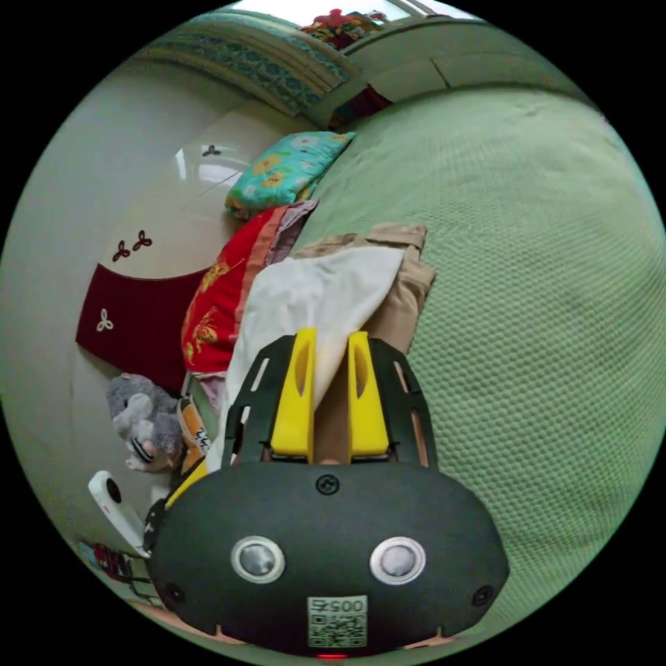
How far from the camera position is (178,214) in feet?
1.79

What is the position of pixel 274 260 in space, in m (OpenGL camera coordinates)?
(-0.158, 0.201, -0.472)

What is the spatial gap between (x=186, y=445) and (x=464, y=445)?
31.81 inches

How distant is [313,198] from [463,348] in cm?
62.8

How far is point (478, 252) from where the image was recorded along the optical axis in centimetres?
15.8

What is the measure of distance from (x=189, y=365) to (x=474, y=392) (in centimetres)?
60.7

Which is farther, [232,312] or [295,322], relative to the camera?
[232,312]

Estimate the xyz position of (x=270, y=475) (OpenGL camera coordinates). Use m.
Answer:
(-0.019, -0.039, -0.046)

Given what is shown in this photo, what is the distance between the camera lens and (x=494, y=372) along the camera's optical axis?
125mm

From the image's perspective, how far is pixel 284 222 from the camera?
0.47 meters

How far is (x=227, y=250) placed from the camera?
506 millimetres

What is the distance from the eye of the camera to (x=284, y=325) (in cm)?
25.6

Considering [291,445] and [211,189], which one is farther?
[211,189]

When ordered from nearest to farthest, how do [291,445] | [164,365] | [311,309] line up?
[291,445], [311,309], [164,365]

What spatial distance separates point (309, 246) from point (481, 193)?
289mm

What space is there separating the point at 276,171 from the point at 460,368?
78.1 centimetres

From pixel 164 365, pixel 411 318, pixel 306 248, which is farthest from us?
pixel 164 365

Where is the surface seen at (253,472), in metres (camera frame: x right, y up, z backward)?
(-0.024, -0.039, -0.046)

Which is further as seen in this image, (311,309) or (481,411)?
(311,309)

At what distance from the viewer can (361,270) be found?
210 mm

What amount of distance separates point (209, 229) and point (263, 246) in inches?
16.81

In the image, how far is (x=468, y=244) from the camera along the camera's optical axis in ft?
0.55

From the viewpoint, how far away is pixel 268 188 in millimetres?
513
